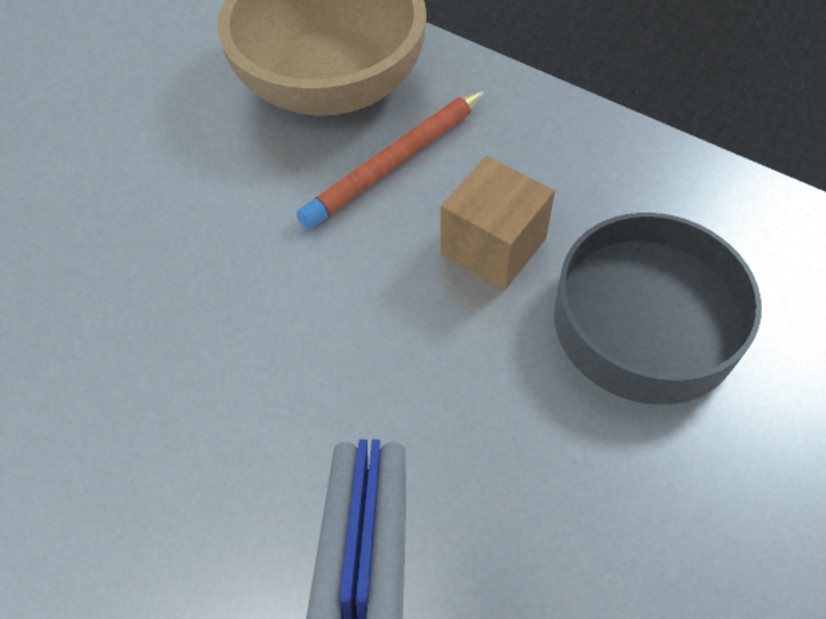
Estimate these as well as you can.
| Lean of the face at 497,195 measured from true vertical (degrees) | 90 |
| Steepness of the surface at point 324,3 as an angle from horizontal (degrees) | 53 |
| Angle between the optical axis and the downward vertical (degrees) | 31 |
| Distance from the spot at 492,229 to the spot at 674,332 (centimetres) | 7 |
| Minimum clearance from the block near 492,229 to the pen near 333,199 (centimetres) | 4 |
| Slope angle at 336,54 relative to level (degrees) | 0 |
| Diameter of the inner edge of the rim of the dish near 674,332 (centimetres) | 6 |
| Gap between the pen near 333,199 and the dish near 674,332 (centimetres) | 8 |
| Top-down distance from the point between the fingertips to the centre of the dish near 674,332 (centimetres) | 13 |
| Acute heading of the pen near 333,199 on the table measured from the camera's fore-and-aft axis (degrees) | 50 |
